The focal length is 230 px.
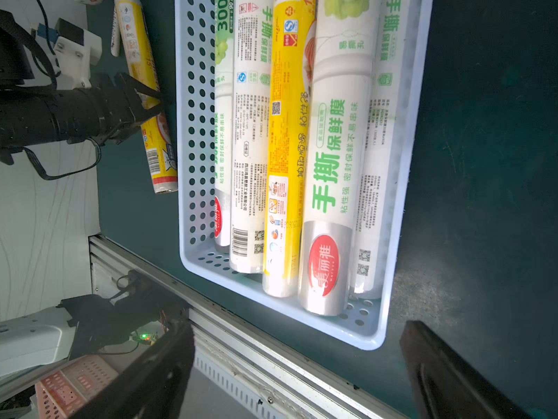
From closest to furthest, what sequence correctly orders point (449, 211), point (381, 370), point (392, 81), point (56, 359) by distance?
point (392, 81)
point (449, 211)
point (381, 370)
point (56, 359)

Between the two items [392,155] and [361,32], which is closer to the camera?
[361,32]

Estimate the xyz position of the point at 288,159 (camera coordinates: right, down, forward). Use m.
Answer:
(0.009, -0.042, 0.213)

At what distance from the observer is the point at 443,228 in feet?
0.73

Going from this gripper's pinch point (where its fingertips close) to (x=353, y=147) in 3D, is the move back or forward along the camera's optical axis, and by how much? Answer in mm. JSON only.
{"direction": "forward", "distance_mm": 86}

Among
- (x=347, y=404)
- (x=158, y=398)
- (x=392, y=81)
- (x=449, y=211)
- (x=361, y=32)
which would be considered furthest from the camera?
(x=347, y=404)

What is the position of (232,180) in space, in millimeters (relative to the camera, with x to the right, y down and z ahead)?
(-47, -28, 246)

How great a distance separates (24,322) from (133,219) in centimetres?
22.9

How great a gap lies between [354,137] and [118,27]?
47.2 cm

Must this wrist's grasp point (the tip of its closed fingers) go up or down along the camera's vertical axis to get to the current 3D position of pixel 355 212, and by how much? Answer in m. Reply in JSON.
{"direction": "up", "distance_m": 0.047}

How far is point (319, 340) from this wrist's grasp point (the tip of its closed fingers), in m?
0.25

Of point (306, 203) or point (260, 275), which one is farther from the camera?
point (260, 275)

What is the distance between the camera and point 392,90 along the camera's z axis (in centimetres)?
18.8

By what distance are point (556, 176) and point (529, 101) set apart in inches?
2.37

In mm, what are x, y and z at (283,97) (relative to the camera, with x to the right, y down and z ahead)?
(5, -91, 203)

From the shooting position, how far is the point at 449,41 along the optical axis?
201 millimetres

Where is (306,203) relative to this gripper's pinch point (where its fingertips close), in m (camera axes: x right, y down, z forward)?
(0.013, -0.054, 0.108)

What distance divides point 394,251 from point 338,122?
0.328 feet

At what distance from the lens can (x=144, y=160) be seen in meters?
0.48

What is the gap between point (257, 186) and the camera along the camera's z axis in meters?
0.24

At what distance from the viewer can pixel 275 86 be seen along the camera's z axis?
20.5 centimetres

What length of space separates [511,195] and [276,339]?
329mm

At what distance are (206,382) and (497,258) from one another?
0.49 m

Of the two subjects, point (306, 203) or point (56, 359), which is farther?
point (56, 359)

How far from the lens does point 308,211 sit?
20.0 centimetres

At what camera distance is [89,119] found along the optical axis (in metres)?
0.31

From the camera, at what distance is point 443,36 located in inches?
7.98
